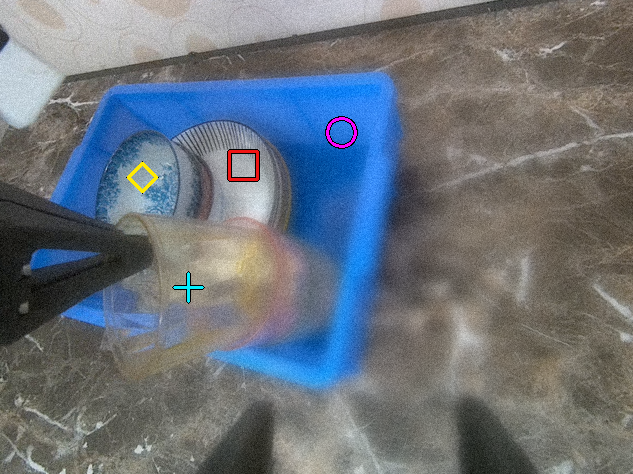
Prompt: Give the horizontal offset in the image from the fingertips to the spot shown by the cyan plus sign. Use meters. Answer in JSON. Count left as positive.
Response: {"left_m": 0.088}

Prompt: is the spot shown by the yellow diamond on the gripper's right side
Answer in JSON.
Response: {"value": false}

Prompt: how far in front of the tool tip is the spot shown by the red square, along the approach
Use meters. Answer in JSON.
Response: {"value_m": 0.322}

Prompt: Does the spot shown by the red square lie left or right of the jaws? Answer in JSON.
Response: {"value": "left"}

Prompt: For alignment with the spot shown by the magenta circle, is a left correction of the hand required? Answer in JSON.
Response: {"value": true}

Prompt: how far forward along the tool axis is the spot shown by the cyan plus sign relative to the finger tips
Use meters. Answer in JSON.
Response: {"value_m": 0.085}

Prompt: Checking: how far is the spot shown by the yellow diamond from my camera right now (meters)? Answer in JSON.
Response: {"value_m": 0.364}

